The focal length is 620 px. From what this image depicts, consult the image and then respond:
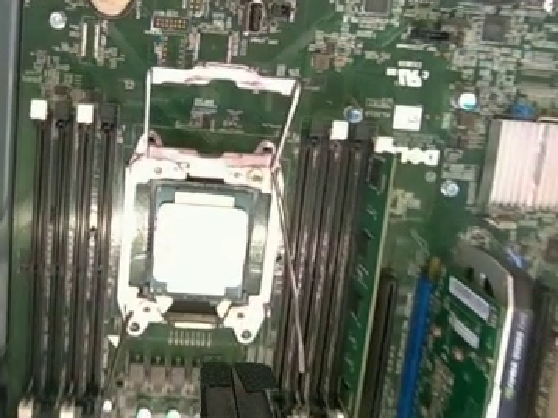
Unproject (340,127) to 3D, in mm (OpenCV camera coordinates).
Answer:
(27, -38, 287)

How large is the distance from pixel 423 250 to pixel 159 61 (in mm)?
163

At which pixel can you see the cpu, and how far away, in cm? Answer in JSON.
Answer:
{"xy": [197, 240], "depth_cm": 29.8}

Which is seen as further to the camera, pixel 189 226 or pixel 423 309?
pixel 423 309

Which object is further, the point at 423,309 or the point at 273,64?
the point at 423,309

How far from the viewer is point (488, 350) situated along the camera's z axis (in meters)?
0.269

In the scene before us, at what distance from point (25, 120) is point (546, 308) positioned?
0.278 meters

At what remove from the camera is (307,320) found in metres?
0.324

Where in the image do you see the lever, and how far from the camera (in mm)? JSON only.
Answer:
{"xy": [287, 237], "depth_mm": 312}

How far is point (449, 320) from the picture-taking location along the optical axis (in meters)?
0.302

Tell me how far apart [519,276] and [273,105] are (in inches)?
5.06

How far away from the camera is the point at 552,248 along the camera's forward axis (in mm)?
340

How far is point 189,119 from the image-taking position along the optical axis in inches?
11.47

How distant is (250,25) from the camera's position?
0.902 feet

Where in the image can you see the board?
(402, 161)

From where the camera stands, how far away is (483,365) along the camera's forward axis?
274 millimetres

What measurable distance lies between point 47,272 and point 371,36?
7.67 inches

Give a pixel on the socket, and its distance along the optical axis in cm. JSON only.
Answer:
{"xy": [144, 308], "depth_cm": 30.6}

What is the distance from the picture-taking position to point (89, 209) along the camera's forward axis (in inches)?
11.48

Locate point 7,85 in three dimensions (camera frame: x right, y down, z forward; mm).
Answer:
(-122, -55, 262)

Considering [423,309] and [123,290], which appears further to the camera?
[423,309]

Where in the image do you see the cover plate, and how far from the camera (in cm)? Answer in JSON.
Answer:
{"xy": [220, 100], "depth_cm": 29.2}
